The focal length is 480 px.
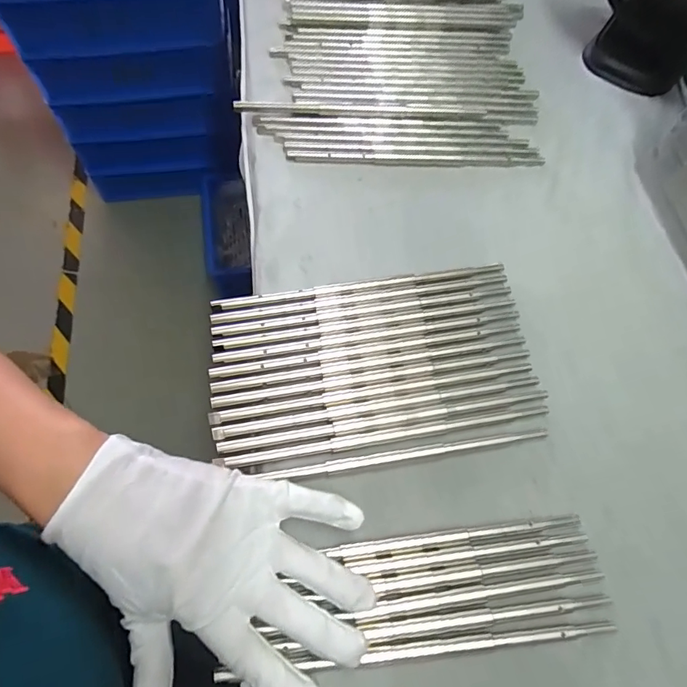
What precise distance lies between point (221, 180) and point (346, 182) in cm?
96.1

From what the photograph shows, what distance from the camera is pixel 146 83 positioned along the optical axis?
1026mm

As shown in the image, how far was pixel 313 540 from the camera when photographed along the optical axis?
268mm

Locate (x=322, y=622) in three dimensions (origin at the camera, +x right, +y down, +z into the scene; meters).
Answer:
(-0.011, 0.143, 0.244)

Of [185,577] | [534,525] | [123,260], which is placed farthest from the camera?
[123,260]

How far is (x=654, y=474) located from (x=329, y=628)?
8.70 inches

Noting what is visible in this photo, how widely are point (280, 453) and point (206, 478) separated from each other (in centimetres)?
5.1

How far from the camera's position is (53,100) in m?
1.010

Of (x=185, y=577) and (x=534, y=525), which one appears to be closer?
(x=185, y=577)

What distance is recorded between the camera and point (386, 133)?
1.349ft

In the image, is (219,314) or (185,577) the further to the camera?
(219,314)

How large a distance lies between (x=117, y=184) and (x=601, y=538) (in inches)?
51.01

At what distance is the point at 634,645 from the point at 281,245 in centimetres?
32.6

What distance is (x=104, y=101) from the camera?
3.394 ft

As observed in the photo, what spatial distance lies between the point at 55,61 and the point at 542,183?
1021 millimetres

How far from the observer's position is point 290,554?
0.829ft

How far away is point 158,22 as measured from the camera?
36.47 inches

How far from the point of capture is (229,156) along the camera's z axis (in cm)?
120.3

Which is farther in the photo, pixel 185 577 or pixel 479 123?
pixel 479 123

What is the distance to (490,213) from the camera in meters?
0.385

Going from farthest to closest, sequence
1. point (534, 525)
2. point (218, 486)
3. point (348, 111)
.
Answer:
point (348, 111) > point (534, 525) > point (218, 486)

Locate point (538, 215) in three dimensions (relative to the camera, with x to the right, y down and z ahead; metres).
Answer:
(0.153, -0.100, 0.391)

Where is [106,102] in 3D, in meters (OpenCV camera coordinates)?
(-0.520, -0.526, 1.037)
